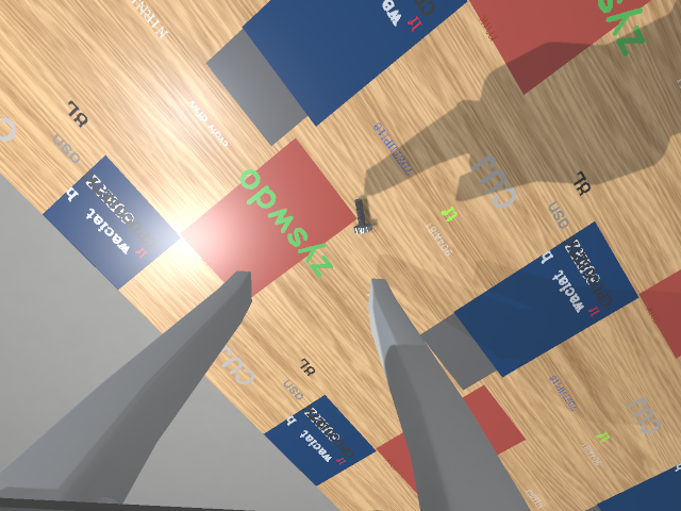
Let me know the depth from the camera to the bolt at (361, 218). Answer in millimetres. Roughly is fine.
About 240 millimeters.

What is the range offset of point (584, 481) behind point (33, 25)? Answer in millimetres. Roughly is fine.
Roughly 95 millimeters farther from the camera.

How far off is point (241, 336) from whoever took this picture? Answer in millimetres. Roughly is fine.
276 millimeters, roughly.

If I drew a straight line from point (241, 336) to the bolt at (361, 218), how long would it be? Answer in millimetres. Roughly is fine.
Roughly 127 millimeters in a straight line.

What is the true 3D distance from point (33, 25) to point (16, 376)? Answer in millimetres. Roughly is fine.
Roughly 1596 millimeters in a straight line.

